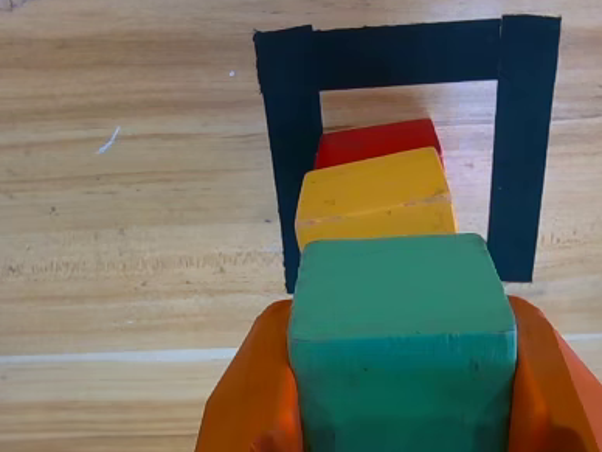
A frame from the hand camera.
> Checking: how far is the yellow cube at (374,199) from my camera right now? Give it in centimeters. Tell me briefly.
Somewhere near 15.7 cm.
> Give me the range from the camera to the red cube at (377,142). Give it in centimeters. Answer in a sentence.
The camera is 20.8 cm from the red cube at (377,142).
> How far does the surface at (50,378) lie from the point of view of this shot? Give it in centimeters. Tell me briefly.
28.8 cm.
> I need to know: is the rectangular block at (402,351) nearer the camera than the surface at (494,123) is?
Yes
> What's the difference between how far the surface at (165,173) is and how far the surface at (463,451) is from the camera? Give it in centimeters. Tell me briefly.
Something like 12.3 cm.
